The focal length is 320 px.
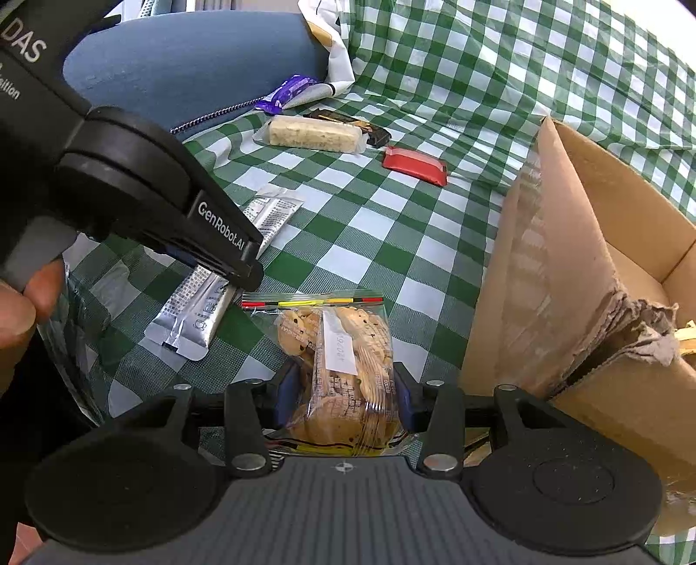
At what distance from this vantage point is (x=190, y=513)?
0.04m

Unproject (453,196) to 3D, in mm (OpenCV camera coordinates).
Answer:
(126, -110, 353)

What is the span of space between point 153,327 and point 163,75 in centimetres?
24.5

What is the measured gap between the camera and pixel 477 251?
0.29m

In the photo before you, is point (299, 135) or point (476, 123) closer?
point (299, 135)

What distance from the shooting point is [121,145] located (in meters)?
0.06

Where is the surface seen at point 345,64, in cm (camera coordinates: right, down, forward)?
(0.1, -35.4, 42.1)

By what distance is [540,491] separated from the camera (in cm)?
4.2

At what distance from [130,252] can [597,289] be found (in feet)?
0.85

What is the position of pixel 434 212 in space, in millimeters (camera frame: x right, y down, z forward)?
(92, -81, 320)

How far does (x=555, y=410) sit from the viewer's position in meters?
0.07

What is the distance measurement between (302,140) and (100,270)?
0.27 meters

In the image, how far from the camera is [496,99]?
17.90 inches

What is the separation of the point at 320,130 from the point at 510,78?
37.7 centimetres

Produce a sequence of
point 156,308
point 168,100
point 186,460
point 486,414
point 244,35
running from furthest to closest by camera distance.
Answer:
point 244,35 > point 168,100 > point 156,308 > point 486,414 > point 186,460

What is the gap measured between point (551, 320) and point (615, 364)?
1.35 inches

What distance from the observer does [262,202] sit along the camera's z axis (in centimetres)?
23.5

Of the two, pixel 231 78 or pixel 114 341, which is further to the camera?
pixel 231 78

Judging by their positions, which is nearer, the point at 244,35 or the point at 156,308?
the point at 156,308

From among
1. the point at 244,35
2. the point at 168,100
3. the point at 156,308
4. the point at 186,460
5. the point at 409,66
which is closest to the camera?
the point at 186,460

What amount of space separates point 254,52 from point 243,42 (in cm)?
2.4

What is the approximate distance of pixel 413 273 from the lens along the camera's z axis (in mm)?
249

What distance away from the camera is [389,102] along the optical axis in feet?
1.72
